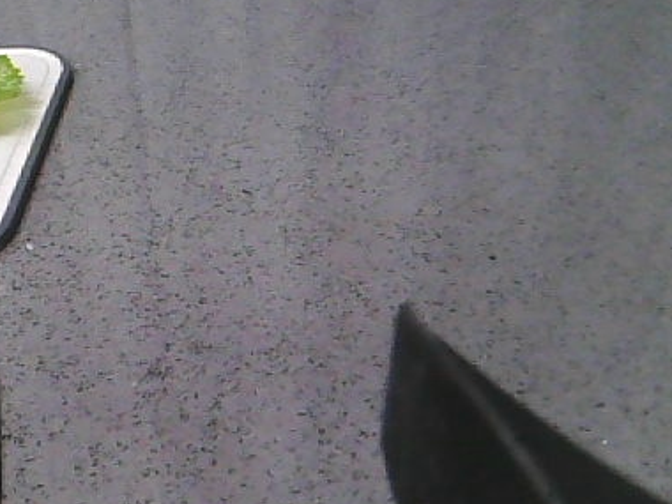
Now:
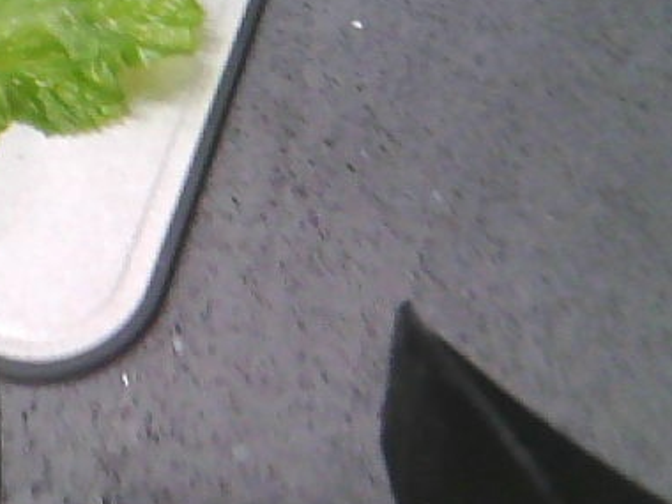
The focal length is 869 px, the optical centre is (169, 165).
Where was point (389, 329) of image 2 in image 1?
[169, 213]
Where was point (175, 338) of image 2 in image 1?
[27, 244]
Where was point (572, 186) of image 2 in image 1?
[282, 129]
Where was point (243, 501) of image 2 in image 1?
[80, 302]
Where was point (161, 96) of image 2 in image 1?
[2, 133]
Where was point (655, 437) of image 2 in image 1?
[344, 226]
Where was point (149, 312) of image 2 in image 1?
[6, 228]
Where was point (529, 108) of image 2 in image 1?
[252, 100]
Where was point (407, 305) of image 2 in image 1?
[178, 195]
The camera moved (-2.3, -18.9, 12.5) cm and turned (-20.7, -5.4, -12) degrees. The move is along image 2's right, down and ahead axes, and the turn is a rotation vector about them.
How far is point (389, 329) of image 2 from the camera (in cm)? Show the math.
In image 1: (169, 213)
Lens distortion: small
Without the rotation = (169, 213) rotated by (20.7, 5.4, 12) degrees = (277, -100)
Parallax in y = -100 - 329 = -429 px
Pixels from centre = -100 - 165 = -265 px
Depth = (focal length * move down - pixels from centre * move ahead) / parallax = (869 * (-18.9) - (-265) * 12.5) / (-429) = (-16424.1 - (-3312.5)) / (-429) = -13111.6 / (-429) = 30.6 cm
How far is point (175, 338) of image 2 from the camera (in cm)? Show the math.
In image 1: (27, 244)
Lens distortion: small
Without the rotation = (27, 244) rotated by (20.7, 5.4, 12) degrees = (127, -97)
Parallax in y = -97 - 338 = -435 px
Pixels from centre = -97 - 165 = -262 px
Depth = (focal length * move down - pixels from centre * move ahead) / parallax = (869 * (-18.9) - (-262) * 12.5) / (-435) = (-16424.1 - (-3275)) / (-435) = -13149.1 / (-435) = 30.2 cm
